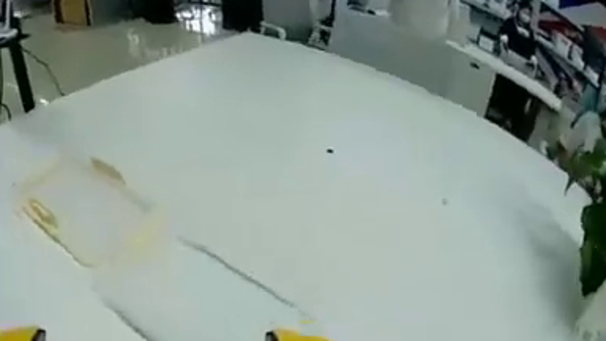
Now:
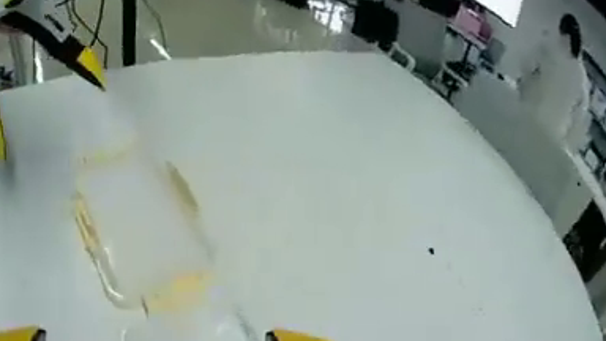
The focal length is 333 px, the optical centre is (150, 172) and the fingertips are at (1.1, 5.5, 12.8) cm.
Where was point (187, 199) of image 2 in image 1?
[112, 175]
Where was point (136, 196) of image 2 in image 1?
[74, 190]
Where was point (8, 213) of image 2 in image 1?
out of view
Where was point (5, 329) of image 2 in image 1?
[3, 329]
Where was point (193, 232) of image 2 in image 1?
[128, 197]
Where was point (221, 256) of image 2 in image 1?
[158, 206]
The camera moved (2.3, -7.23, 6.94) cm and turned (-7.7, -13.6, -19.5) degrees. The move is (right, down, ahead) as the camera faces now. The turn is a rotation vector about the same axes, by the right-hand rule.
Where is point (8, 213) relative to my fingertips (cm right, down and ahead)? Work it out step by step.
Match in image 1: out of view, so can't triangulate
Depth: about 32.4 cm
Right of the camera: about -14.9 cm
Down from the camera: about 4.3 cm
Offset = (right, down, depth) - fingertips = (-14.9, 4.3, 32.4) - (1.1, 5.5, 12.8) = (-16.0, -1.2, 19.6) cm
Would closing now pinch that exact spot? no
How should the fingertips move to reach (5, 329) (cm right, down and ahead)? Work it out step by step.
Match in image 1: (3, 329)
Lens distortion: too large to triangulate
Depth: about 23.7 cm
Right of the camera: about -12.1 cm
Down from the camera: about 13.1 cm
Offset = (right, down, depth) - fingertips = (-12.1, 13.1, 23.7) - (1.1, 5.5, 12.8) = (-13.2, 7.6, 10.9) cm
Would closing now pinch that exact spot? no
